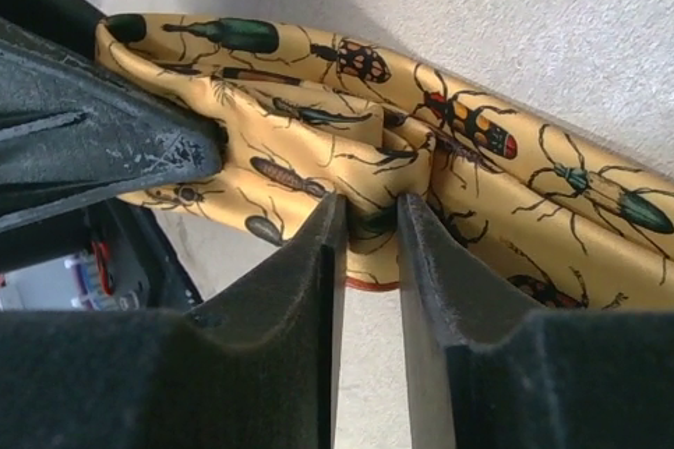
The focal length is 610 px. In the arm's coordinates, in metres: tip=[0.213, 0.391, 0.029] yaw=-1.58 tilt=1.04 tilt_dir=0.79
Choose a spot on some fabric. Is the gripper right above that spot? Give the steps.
Fabric: at (352, 122)
Going straight down, the gripper lands at: (371, 204)
Error right in the picture ≈ -0.001 m
Error up in the picture ≈ 0.022 m
Picture right, in the arm's axes = (cos(yaw), sin(yaw)) = (cos(-1.58), sin(-1.58)) = (-0.009, -1.000)
Picture up, in the arm's axes = (-sin(yaw), cos(yaw)) = (1.000, -0.009)
Move = error right × picture right + error up × picture up = -0.001 × (-0.009, -1.000) + 0.022 × (1.000, -0.009) = (0.022, 0.001) m
New position = tip + move = (0.213, 0.391) + (0.022, 0.001) = (0.235, 0.392) m
Distance to move = √(0.022² + 0.001²) = 0.022 m
Lined up (within 0.02 m)? 0.022 ≥ 0.02, so no
